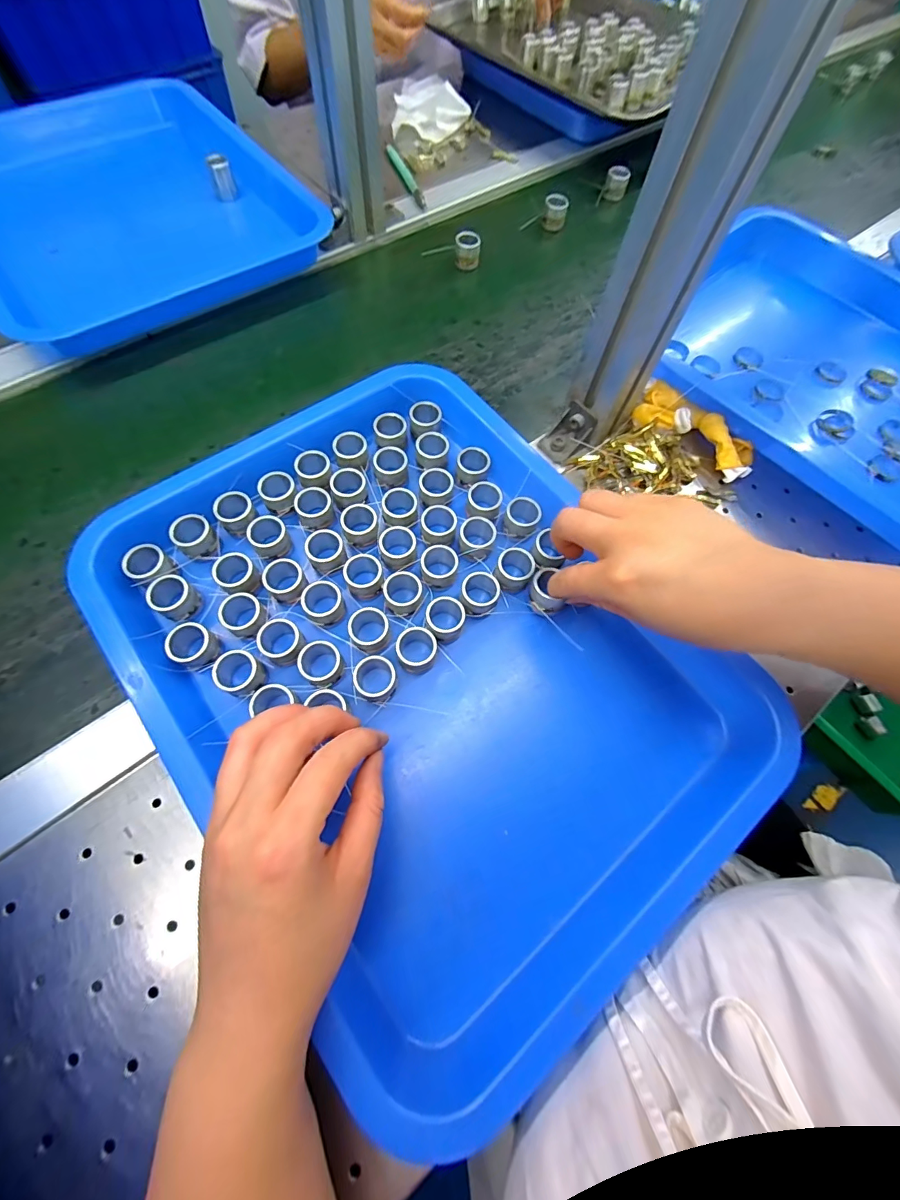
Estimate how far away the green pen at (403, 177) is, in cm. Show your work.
Edge pixels: (387, 145), (426, 209)
Actual size across the line of sight ≈ 8.7 cm
Size in pixels = sqrt((426 - 387)^2 + (209 - 145)^2) = 75 px
Focal length ≈ 450 px
Distance from the camera = focal length * actual size / size in pixels = 450 * 8.7 / 75 = 52.2 cm
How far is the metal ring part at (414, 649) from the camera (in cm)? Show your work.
Edge pixels: (416, 626), (416, 673)
Actual size across the line of sight ≈ 3.0 cm
Size in pixels = 673 - 626 = 47 px
Distance from the camera = focal length * actual size / size in pixels = 450 * 3.0 / 47 = 28.7 cm
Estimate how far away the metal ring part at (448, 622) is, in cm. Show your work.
Edge pixels: (444, 595), (444, 643)
Actual size across the line of sight ≈ 3.1 cm
Size in pixels = 643 - 595 = 48 px
Distance from the camera = focal length * actual size / size in pixels = 450 * 3.1 / 48 = 29.1 cm
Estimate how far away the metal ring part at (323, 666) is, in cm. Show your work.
Edge pixels: (296, 663), (344, 663)
Actual size across the line of sight ≈ 2.9 cm
Size in pixels = 344 - 296 = 48 px
Distance from the camera = focal length * actual size / size in pixels = 450 * 2.9 / 48 = 27.2 cm
